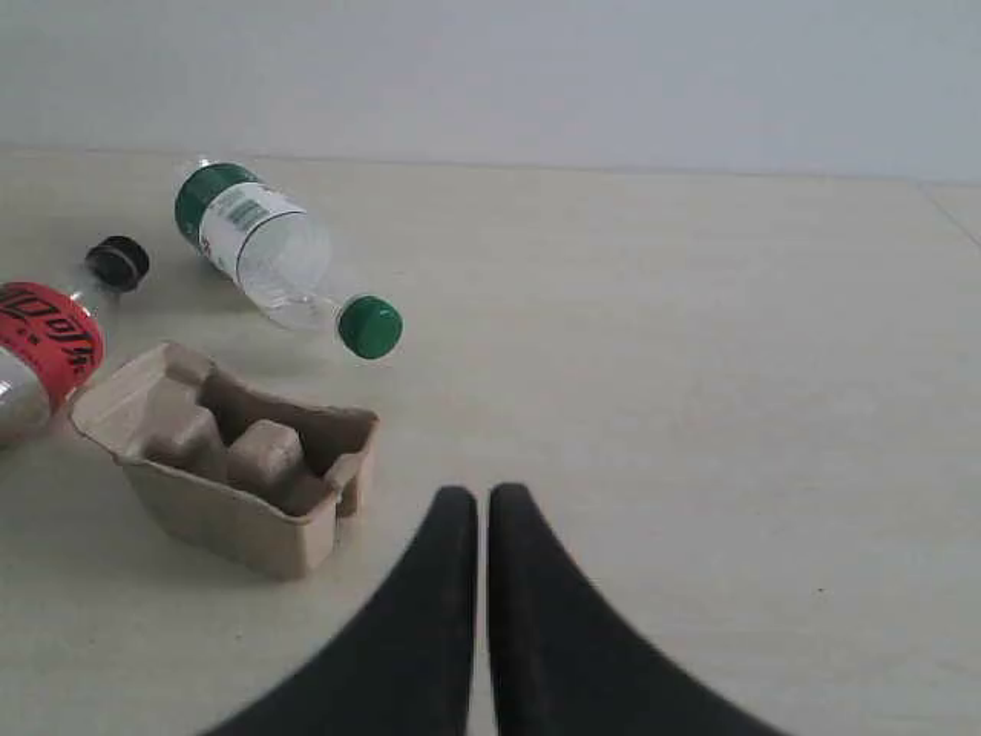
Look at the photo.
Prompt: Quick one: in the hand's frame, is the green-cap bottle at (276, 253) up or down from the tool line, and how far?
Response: 3.9 cm down.

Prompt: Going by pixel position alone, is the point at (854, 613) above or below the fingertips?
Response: Below.

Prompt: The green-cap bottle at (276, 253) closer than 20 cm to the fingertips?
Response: No.

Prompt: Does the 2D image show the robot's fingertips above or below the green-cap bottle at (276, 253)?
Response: Below.

